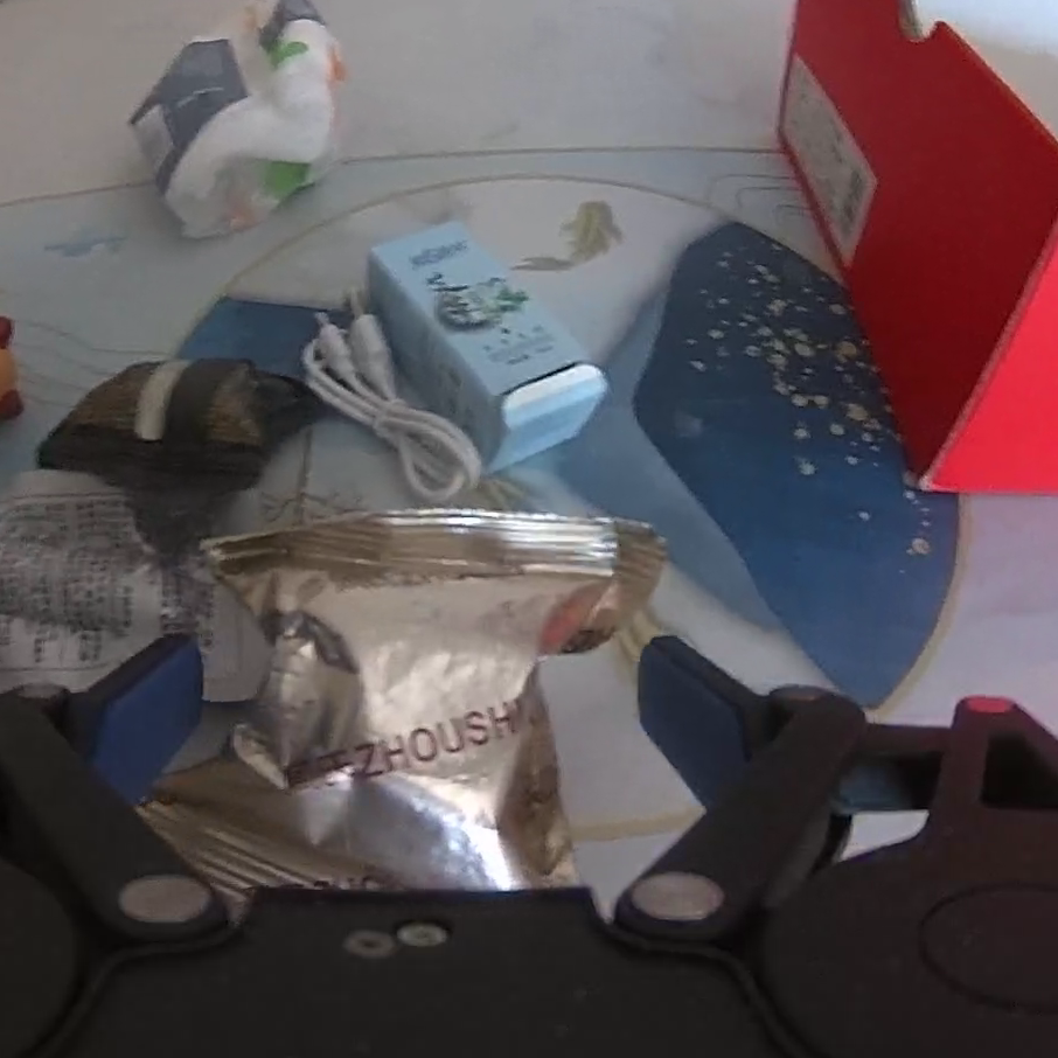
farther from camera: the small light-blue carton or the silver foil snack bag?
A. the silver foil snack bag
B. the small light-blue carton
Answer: B
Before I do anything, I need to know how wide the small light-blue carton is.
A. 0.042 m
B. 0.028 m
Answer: A
